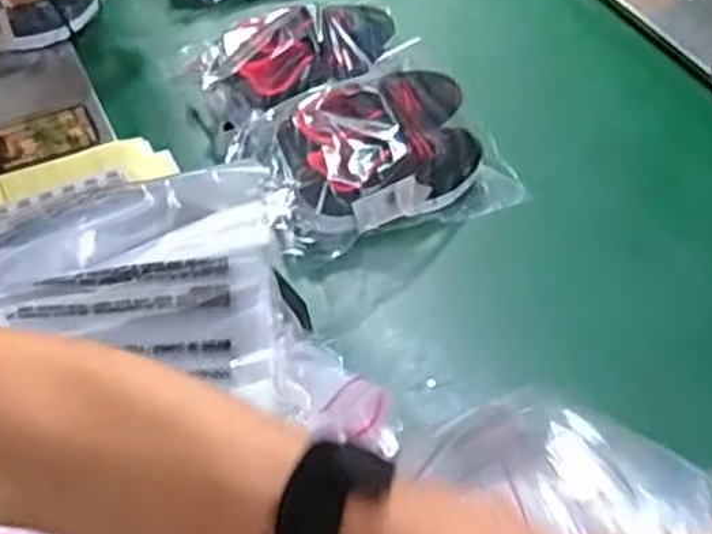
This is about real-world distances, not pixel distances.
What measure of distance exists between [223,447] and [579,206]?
37.89 inches

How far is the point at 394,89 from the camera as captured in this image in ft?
3.232

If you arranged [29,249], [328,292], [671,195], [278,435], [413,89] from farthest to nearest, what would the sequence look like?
[671,195] → [413,89] → [328,292] → [29,249] → [278,435]

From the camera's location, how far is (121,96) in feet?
3.541

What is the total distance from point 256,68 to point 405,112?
0.195 metres

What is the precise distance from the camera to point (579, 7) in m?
1.201

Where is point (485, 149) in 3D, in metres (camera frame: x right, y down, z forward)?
(0.158, -0.145, 1.017)

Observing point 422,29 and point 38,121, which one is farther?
point 422,29

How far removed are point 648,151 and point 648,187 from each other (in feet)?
0.155

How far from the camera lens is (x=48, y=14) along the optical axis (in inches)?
42.15

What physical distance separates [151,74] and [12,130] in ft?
0.701

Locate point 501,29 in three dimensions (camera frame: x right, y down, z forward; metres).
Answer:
(0.212, -0.347, 1.205)

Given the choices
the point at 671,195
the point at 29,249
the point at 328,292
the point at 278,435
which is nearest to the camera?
the point at 278,435

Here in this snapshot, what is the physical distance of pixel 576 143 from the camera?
3.804 ft

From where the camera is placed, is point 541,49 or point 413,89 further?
point 541,49

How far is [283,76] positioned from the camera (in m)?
0.998

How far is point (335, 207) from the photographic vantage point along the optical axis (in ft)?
2.899

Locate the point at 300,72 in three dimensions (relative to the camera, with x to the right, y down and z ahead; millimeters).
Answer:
(-70, -241, 1009)

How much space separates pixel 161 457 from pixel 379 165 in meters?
0.646

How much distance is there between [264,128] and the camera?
945 mm

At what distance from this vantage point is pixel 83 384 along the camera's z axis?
0.968 ft

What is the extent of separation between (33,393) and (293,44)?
0.784 meters

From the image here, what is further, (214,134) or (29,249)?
(214,134)
